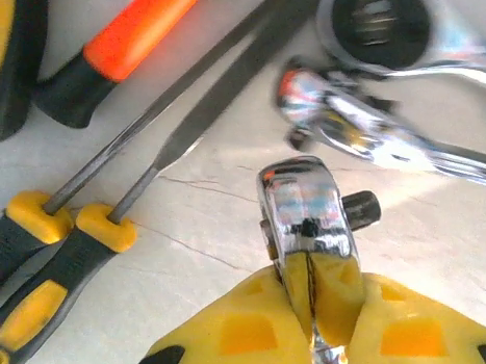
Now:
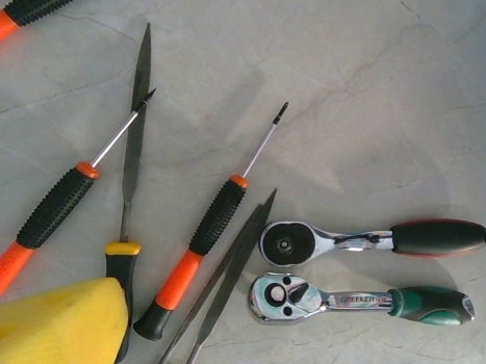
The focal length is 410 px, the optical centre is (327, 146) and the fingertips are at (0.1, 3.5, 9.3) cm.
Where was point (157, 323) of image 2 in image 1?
[84, 100]
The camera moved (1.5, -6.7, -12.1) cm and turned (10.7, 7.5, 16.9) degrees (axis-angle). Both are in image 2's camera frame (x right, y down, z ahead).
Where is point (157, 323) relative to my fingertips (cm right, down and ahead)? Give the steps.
Match in image 1: (84, 100)
Lens distortion: small
With the camera's turn undone = (84, 100) rotated by (-10.7, -7.5, -16.9) degrees = (10, 264)
Disparity in x = 10 - 157 = -147 px
Pixels from centre = 10 - 327 = -317 px
Depth = (focal length * move right - pixels from centre * move ahead) / disparity = (410 * 1.5 - (-317) * (-12.1)) / (-147) = (615 - 3835.7) / (-147) = -3220.7 / (-147) = 21.9 cm
Right of the camera ≈ -9.2 cm
Down from the camera ≈ 9.6 cm
From the fingertips = (right, down, depth) - fingertips = (-9.2, 9.6, 21.9) - (0.1, 3.5, 9.3) = (-9.3, 6.1, 12.6) cm
If I closed now, would that point be between the fingertips? no
